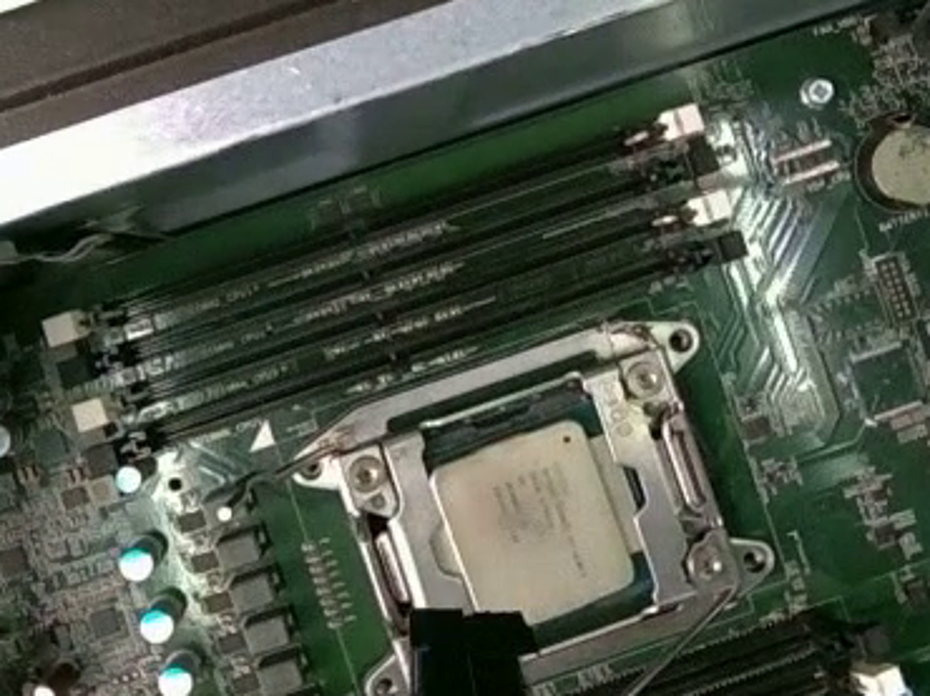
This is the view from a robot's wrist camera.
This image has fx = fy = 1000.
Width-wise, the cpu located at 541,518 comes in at 0.039 m.
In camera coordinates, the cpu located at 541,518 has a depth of 0.231 m.
